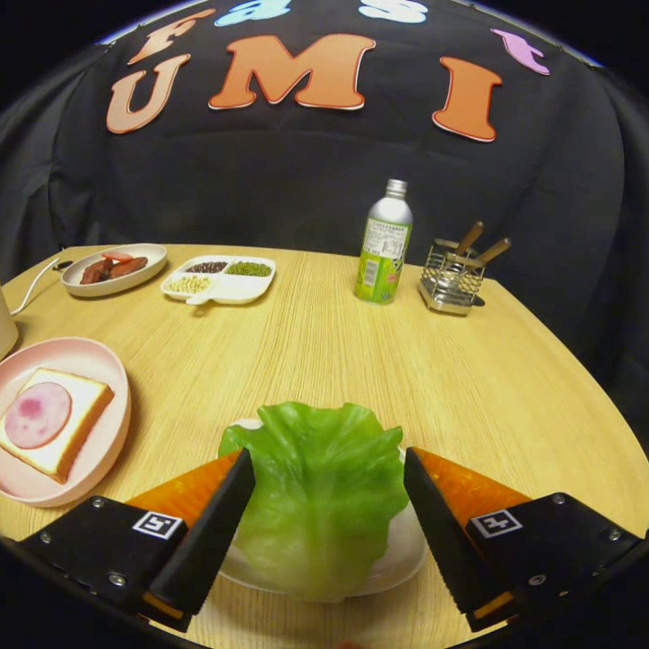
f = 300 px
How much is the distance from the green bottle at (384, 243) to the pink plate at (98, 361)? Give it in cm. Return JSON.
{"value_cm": 38.0}
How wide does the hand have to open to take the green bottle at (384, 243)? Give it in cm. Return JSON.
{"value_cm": 6.2}
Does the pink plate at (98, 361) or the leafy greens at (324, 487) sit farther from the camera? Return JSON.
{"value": "pink plate"}
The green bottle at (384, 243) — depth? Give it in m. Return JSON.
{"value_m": 0.377}
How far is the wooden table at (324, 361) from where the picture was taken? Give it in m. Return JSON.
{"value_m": 0.307}
